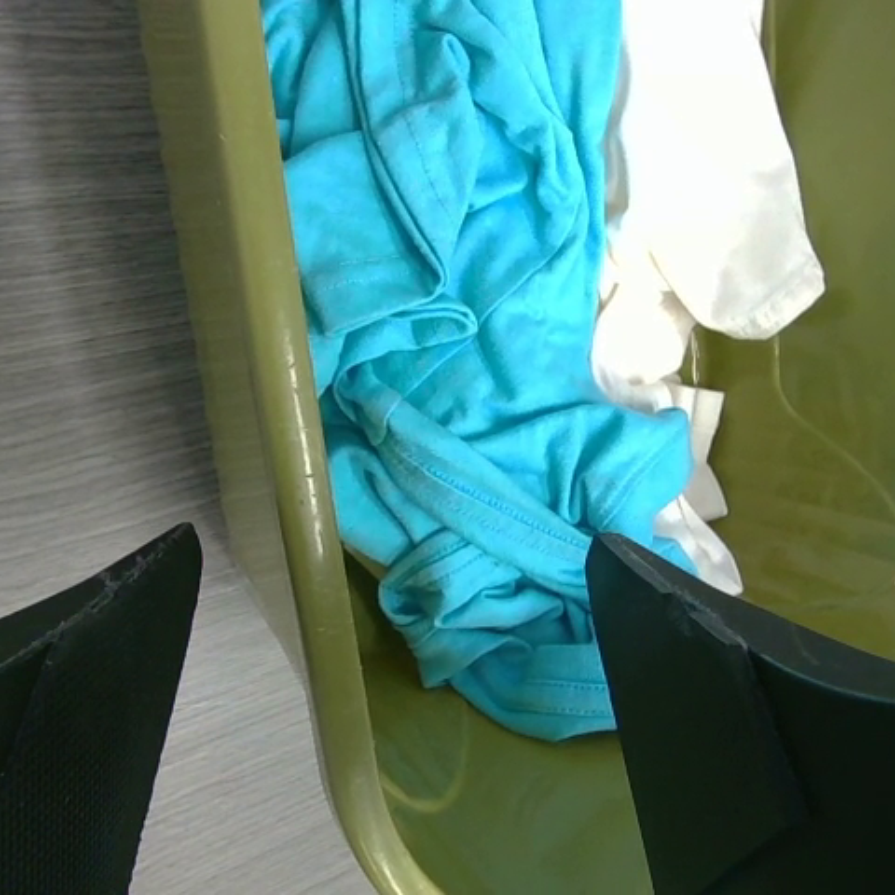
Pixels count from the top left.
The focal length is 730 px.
1. Pulling the bin at x=864, y=448 to centre it in the picture: is the trailing edge its left or right side?
[A] right
[B] left
A
2. Assuming x increases rightward, does the bin at x=864, y=448 have a smaller x-coordinate than the image's centre pixel?
[A] no
[B] yes
A
